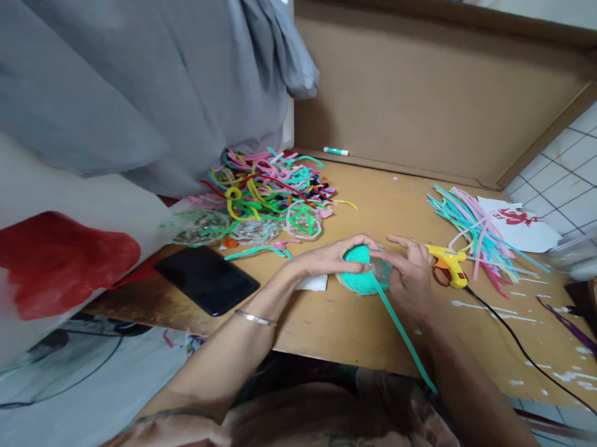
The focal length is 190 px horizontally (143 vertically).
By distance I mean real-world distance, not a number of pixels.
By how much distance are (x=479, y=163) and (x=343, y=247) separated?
0.796 m

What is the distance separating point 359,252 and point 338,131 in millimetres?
672

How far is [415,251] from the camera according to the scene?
244 millimetres

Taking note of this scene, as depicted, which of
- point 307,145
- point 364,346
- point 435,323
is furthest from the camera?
point 307,145

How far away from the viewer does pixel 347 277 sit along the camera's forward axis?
285 mm

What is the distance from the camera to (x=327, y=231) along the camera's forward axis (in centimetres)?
45.3

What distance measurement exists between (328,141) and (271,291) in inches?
28.62

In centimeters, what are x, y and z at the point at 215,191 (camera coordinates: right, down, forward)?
(-15.3, -8.4, 43.6)

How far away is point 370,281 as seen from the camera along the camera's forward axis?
0.886ft

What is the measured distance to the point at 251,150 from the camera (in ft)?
1.815

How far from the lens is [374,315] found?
30.1 centimetres

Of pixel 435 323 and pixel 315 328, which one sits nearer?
pixel 435 323

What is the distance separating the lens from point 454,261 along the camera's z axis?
1.083 feet

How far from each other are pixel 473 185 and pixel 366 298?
707mm

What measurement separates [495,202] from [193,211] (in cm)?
85.8

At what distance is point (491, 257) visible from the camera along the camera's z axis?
340 millimetres

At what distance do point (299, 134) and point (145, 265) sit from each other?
703mm

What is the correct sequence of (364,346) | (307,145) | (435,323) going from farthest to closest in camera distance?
(307,145) > (364,346) > (435,323)

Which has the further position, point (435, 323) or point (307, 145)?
point (307, 145)

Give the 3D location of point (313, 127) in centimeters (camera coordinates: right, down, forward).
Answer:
(6.3, -47.6, 73.9)

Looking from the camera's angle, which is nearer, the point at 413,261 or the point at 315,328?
the point at 413,261

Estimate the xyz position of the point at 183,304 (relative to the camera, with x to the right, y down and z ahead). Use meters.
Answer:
(-0.169, 0.167, 0.356)

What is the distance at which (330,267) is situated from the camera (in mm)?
268
